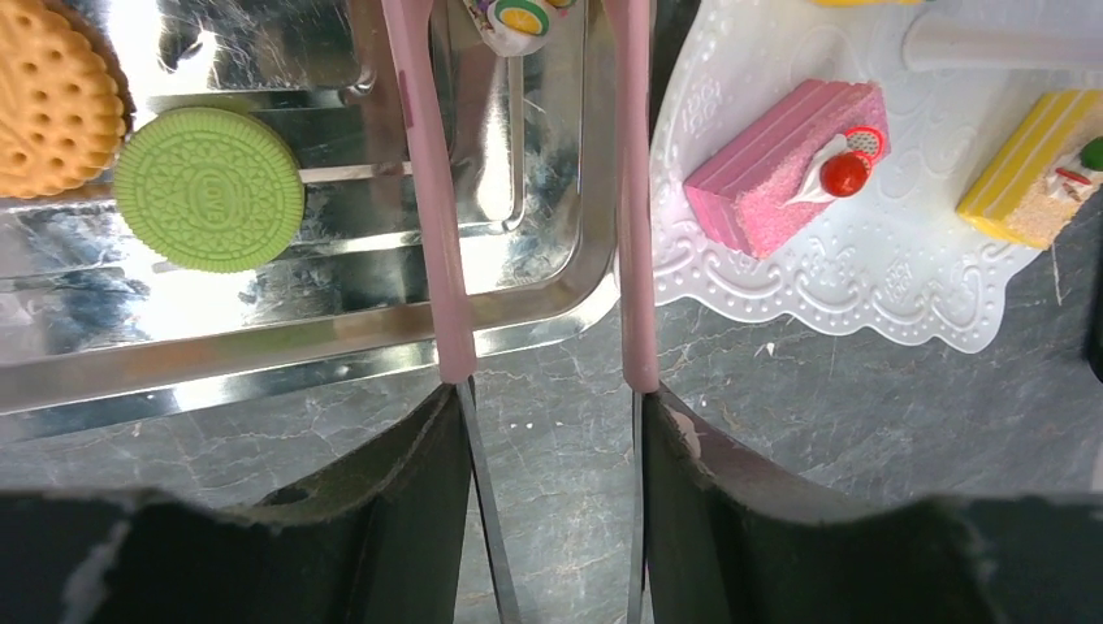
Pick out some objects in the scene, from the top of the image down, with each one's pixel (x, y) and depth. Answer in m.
- orange toy cracker: [61, 124]; 0.129 m
- yellow toy cake slice: [1037, 182]; 0.242 m
- green toy cookie: [208, 190]; 0.150 m
- pink toy cake slice: [751, 198]; 0.183 m
- white scalloped plate: [895, 259]; 0.273 m
- silver metal tray: [96, 328]; 0.161 m

